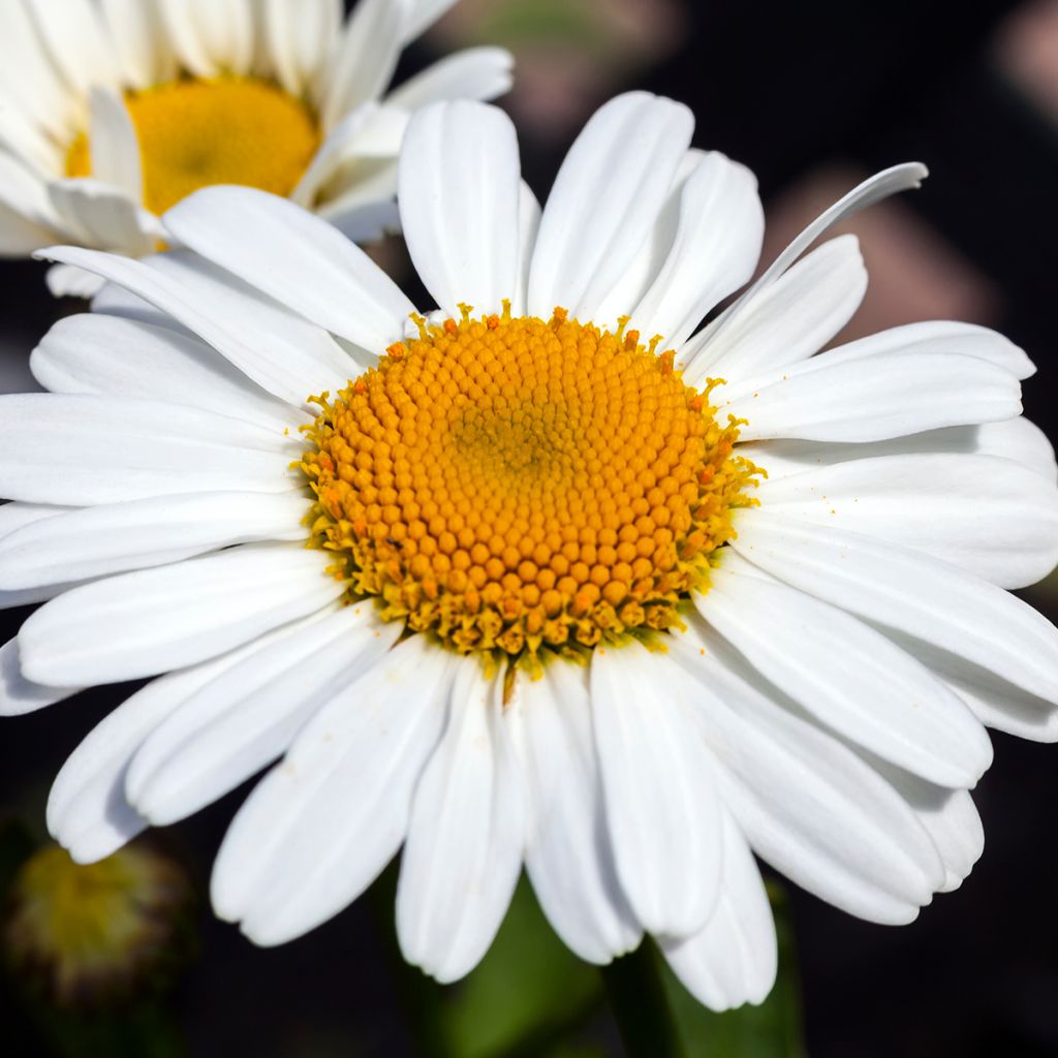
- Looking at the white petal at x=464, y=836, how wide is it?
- About 0.6 cm, judging by the image.
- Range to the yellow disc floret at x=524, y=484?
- Somewhere near 13.0 cm.
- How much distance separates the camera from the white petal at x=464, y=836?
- I'd estimate 11.6 cm.
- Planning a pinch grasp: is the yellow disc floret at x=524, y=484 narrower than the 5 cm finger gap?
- Yes
